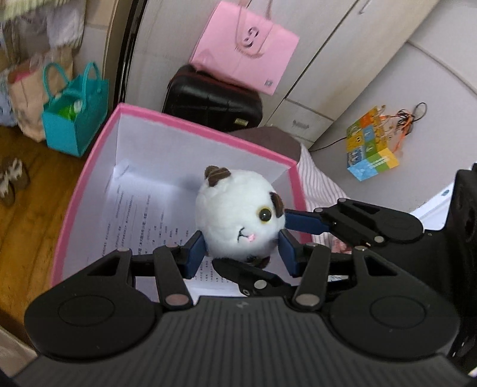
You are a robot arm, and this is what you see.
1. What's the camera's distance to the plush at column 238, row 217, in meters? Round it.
0.13 m
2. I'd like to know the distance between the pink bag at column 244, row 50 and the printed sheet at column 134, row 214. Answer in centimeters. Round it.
65 cm
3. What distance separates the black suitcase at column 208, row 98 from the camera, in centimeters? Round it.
70 cm
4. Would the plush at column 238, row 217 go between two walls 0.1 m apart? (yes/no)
yes
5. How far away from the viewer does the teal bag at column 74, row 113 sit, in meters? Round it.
0.62 m
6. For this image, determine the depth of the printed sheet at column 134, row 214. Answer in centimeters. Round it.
24 cm
